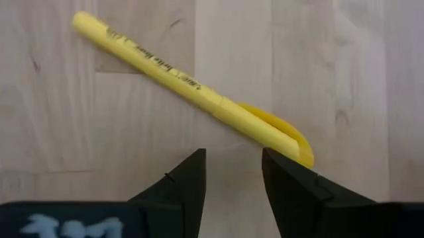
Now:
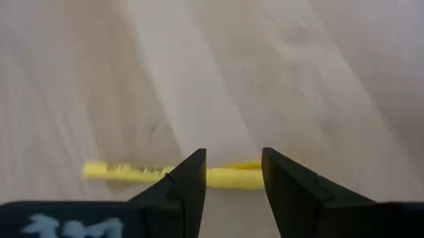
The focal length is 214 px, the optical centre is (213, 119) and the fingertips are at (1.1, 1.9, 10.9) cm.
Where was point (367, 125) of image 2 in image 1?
[372, 130]
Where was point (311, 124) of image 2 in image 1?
[328, 106]
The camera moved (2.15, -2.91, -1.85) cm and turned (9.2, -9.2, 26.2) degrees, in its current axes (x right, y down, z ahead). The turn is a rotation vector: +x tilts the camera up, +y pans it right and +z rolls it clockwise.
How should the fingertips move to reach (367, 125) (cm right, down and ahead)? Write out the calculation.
Match in image 1: (372, 130)
Lens distortion: small
With the camera's turn undone = (372, 130) rotated by (-9.2, 9.2, -26.2) degrees = (425, 77)
Parallax in x = 425 - 367 = 58 px
Pixels from centre = 425 - 213 = 212 px
Depth = (focal length * move right - pixels from centre * move ahead) / parallax = (214 * 2.15 - 212 * (-1.85)) / 58 = (460.1 - (-392.2)) / 58 = 852.3 / 58 = 14.7 cm
Right of the camera = (x - centre x) * depth / focal length = (367 - 213) * 14.7 / 214 = 10.6 cm
Down from the camera = (y - centre y) * depth / focal length = (125 - 119) * 14.7 / 214 = 0.4 cm
Offset = (right, down, depth) - fingertips = (10.6, 0.4, 14.7) - (1.1, 1.9, 10.9) = (9.5, -1.5, 3.8) cm
Would the fingertips close on that exact spot? no
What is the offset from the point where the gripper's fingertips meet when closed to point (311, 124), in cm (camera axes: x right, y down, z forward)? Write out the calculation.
Match in image 1: (328, 106)
Lens distortion: small
With the camera's turn undone = (328, 106) rotated by (-9.2, 9.2, -26.2) degrees = (361, 78)
Parallax in x = 361 - 311 = 50 px
Pixels from centre = 361 - 213 = 148 px
Depth = (focal length * move right - pixels from centre * move ahead) / parallax = (214 * 2.15 - 148 * (-1.85)) / 50 = (460.1 - (-273.8)) / 50 = 733.9 / 50 = 14.7 cm
Right of the camera = (x - centre x) * depth / focal length = (311 - 213) * 14.7 / 214 = 6.7 cm
Down from the camera = (y - centre y) * depth / focal length = (124 - 119) * 14.7 / 214 = 0.3 cm
Offset = (right, down, depth) - fingertips = (6.7, 0.3, 14.7) - (1.1, 1.9, 10.9) = (5.6, -1.6, 3.8) cm
Would the fingertips close on that exact spot? no
